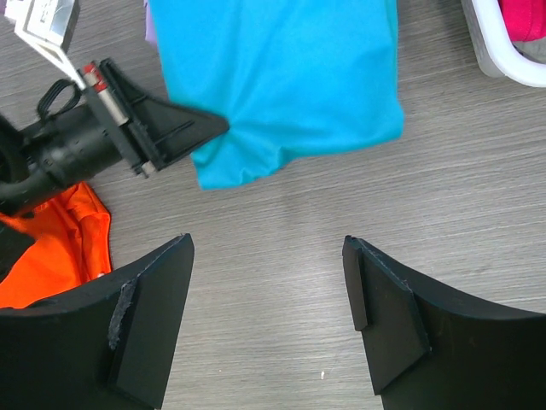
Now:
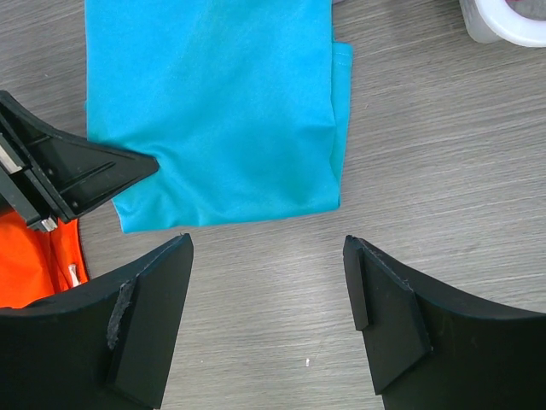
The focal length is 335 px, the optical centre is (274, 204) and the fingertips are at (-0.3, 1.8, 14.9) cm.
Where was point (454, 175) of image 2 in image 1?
[466, 199]
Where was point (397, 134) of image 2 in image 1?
[411, 159]
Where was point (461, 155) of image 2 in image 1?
[473, 180]
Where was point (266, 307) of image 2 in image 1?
[284, 320]
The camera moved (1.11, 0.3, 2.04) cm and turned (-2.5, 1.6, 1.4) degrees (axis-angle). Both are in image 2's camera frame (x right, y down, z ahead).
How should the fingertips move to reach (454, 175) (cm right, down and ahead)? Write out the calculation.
Same point in image 1: (466, 199)
Lens distortion: small
With the camera's turn undone = (466, 199) rotated by (2.5, -1.6, -1.4) degrees = (454, 180)
Shift in y = 180 - 175 = 5 px, too small to triangulate
Estimated depth: about 29.7 cm
Right of the camera = (x - centre x) * depth / focal length = (454 - 274) * 29.7 / 335 = 16.0 cm
Down from the camera = (y - centre y) * depth / focal length = (175 - 204) * 29.7 / 335 = -2.6 cm
From the fingertips = (right, down, depth) - fingertips = (16.0, -2.6, 29.7) - (-0.3, 1.8, 14.9) = (16.3, -4.4, 14.8) cm
Would the fingertips close on that exact spot? no
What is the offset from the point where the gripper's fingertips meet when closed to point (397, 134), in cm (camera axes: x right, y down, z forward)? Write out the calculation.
Same point in image 1: (411, 159)
Lens distortion: small
With the camera's turn undone = (411, 159) rotated by (2.5, -1.6, -1.4) degrees = (400, 141)
Shift in y = 141 - 134 = 7 px, too small to triangulate
Estimated depth: about 30.2 cm
Right of the camera = (x - centre x) * depth / focal length = (397 - 274) * 30.2 / 335 = 11.1 cm
Down from the camera = (y - centre y) * depth / focal length = (134 - 204) * 30.2 / 335 = -6.3 cm
From the fingertips = (right, down, depth) - fingertips = (11.1, -6.3, 30.2) - (-0.3, 1.8, 14.9) = (11.4, -8.1, 15.3) cm
Would the fingertips close on that exact spot? no
